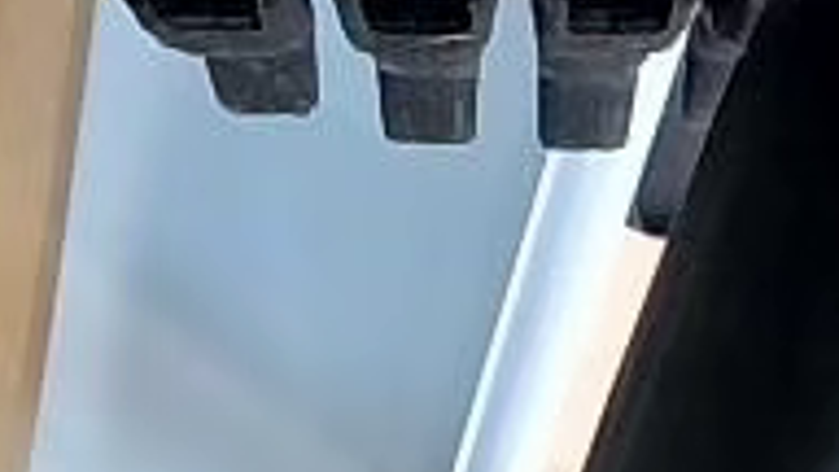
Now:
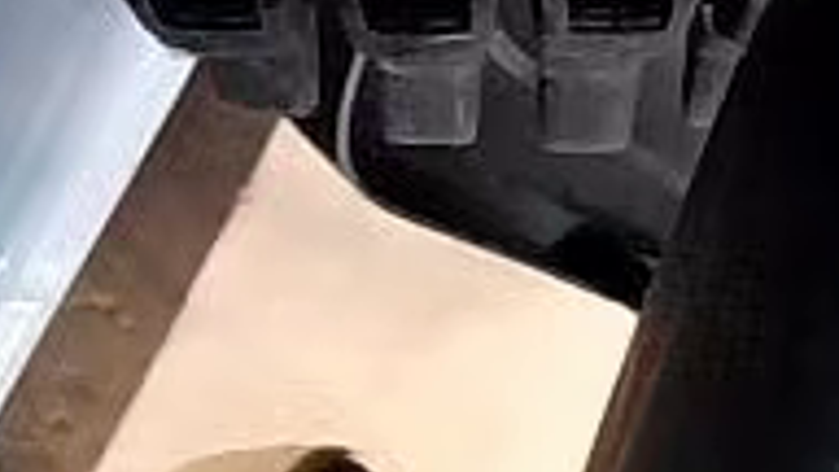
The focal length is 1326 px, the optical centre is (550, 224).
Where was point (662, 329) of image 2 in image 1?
on the gripper
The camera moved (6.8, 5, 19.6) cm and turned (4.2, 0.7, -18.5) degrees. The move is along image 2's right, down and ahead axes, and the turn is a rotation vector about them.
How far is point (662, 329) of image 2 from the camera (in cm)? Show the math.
Same point in image 1: it moves with the camera, so can't triangulate
Estimated depth ~ 6.7 cm
